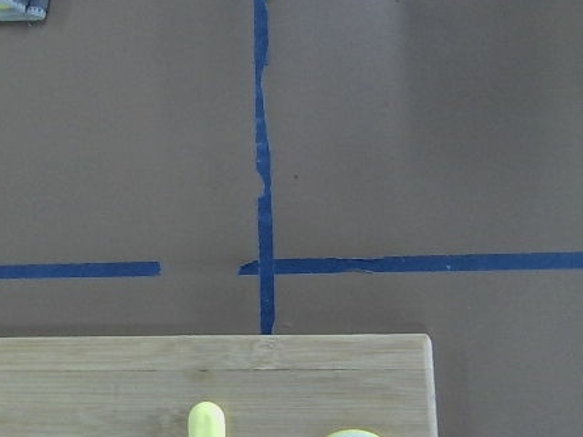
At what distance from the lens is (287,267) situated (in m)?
0.391

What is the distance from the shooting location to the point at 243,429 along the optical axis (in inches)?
14.75

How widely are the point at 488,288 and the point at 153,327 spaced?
215 millimetres

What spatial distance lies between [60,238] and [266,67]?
0.185m

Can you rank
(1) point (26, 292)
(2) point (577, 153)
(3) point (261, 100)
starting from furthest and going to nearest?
(1) point (26, 292) > (3) point (261, 100) > (2) point (577, 153)

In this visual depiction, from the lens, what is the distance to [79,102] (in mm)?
420

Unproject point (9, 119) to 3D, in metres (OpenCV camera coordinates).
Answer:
(-0.202, -0.071, 0.429)

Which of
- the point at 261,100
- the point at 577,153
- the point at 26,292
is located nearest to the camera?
the point at 577,153

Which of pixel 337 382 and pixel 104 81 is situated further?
pixel 104 81

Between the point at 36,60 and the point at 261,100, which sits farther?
the point at 36,60

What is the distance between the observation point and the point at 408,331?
0.376 m

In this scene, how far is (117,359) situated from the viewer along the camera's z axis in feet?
1.285

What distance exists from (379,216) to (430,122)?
67 mm

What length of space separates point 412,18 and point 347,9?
0.136 ft

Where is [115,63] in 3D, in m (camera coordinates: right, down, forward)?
(-0.122, -0.108, 0.416)

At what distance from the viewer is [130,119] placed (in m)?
0.413

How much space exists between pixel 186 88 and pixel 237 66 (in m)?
0.038

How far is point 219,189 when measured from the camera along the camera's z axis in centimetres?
40.0

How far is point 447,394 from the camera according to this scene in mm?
371

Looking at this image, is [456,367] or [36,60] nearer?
[456,367]

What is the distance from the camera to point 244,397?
0.376 m

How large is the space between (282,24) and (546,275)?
228mm

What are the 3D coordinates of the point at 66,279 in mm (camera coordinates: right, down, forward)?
(-156, 42, 418)
